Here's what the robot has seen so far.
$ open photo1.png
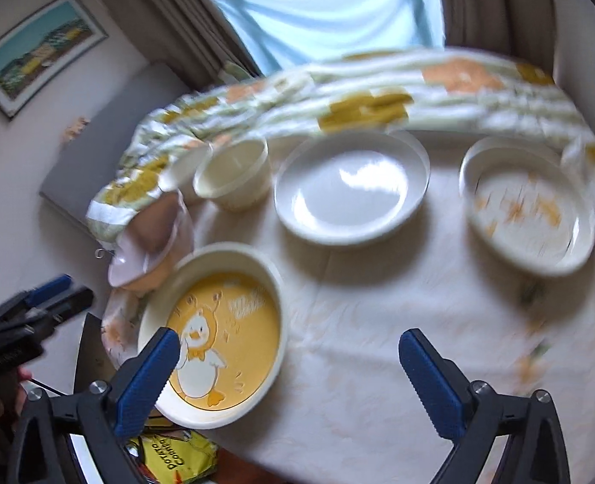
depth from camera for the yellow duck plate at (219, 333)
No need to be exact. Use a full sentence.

From the lens, the yellow duck plate at (219, 333) is about 253 millimeters away.

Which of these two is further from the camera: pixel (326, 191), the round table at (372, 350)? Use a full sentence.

Comparing the round table at (372, 350) and pixel (326, 191), the more distant object is pixel (326, 191).

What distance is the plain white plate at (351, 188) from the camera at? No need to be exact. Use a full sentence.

The image puts the plain white plate at (351, 188) at a depth of 305 millimeters.

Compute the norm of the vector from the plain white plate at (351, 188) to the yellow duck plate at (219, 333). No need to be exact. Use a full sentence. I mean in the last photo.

In the real scene, the plain white plate at (351, 188) and the yellow duck plate at (219, 333) are separated by 222 millimeters, point to point.

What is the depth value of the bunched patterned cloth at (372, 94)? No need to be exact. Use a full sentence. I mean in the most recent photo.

As far as I can tell, the bunched patterned cloth at (372, 94) is 726 millimeters from the camera.

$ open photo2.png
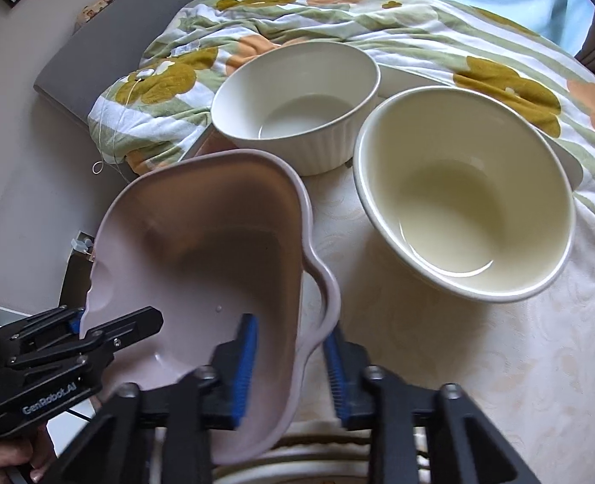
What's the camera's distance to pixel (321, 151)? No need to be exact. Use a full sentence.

The distance from the camera to pixel (321, 151) is 148 millimeters.

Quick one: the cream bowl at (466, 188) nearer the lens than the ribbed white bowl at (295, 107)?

Yes

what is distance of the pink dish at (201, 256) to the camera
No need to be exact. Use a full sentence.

The pink dish at (201, 256) is at a depth of 174 millimeters.

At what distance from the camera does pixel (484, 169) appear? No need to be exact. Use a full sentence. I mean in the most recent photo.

Measured from the camera, pixel (484, 169) is 130 millimeters away.

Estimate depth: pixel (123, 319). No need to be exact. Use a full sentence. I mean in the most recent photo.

The distance from the camera to pixel (123, 319) is 120 millimeters.

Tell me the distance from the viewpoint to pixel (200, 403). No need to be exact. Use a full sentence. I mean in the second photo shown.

Seen from the camera, pixel (200, 403) lies at a depth of 61 millimeters.

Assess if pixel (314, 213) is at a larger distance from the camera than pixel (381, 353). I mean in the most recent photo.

Yes

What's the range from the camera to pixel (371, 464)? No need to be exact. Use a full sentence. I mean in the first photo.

The distance from the camera to pixel (371, 464) comes out to 141 millimeters.

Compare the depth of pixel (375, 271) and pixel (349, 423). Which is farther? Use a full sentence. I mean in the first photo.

Of pixel (375, 271) and pixel (349, 423), the camera is farther from pixel (375, 271).

